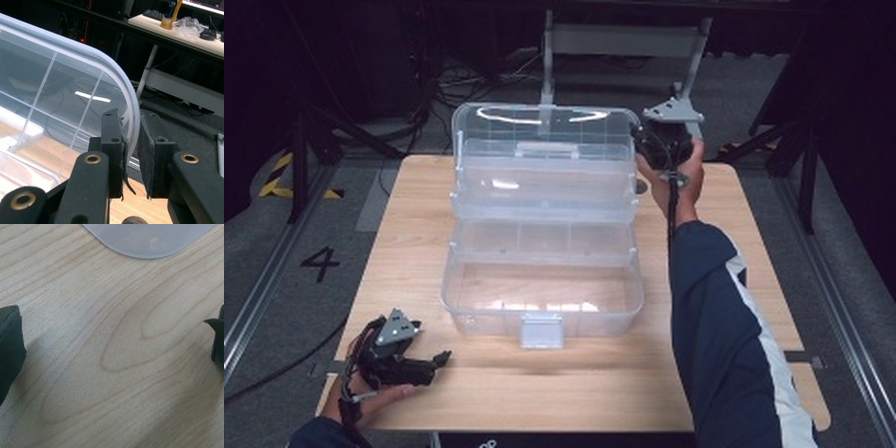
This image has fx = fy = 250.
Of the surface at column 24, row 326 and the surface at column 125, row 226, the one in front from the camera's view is the surface at column 24, row 326.
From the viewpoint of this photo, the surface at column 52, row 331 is 10.7 cm away.
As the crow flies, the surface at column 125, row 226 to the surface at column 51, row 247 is 4.1 cm.
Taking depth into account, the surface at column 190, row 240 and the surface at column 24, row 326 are 9.3 cm apart.
